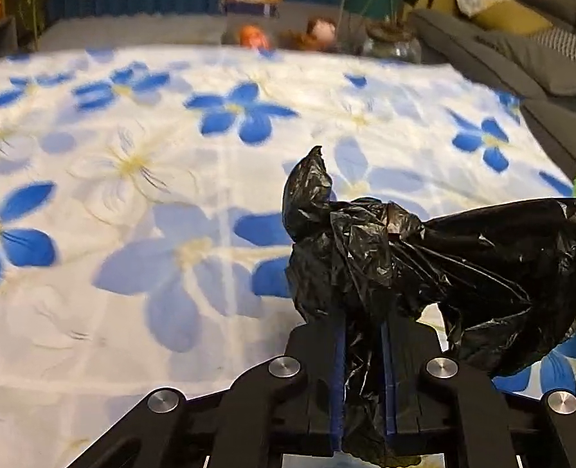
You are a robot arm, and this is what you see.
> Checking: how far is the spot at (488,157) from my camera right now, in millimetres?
322 millimetres
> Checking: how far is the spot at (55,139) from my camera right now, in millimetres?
269 millimetres
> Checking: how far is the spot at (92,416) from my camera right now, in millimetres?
140 millimetres
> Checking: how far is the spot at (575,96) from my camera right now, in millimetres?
1315 millimetres
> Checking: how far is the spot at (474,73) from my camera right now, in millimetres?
1529 millimetres
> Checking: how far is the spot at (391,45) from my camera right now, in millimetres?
745 millimetres
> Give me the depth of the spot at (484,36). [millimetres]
1664 millimetres
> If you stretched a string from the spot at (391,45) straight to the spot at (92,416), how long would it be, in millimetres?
827 millimetres
